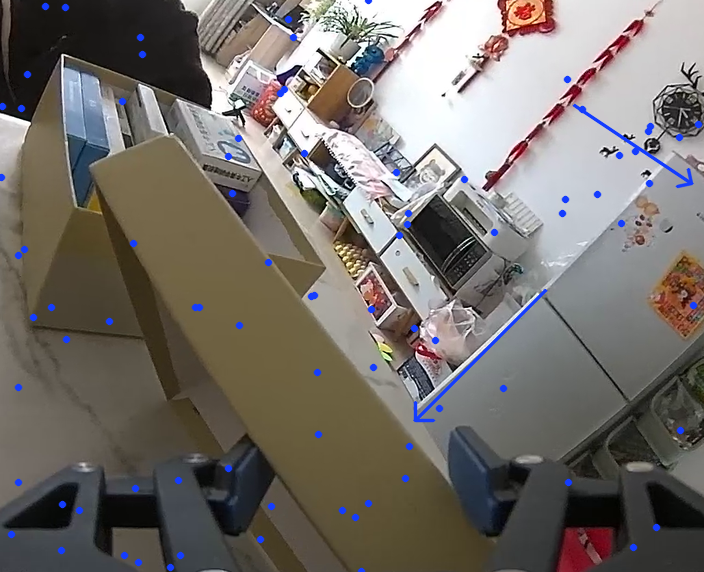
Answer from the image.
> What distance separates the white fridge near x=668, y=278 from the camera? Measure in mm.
approx. 1420 mm
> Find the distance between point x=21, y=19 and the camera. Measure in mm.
approx. 733 mm
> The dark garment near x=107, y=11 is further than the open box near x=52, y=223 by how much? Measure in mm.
approx. 558 mm
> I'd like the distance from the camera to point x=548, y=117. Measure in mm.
approx. 2426 mm
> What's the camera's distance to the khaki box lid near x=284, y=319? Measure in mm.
approx. 143 mm
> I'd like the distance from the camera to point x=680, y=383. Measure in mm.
approx. 1539 mm
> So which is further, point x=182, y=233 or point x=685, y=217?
point x=685, y=217
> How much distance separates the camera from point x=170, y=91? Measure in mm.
approx. 1043 mm
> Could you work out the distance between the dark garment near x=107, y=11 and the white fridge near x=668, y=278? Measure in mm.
approx. 1716 mm
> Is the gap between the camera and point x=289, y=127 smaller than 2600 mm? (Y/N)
N
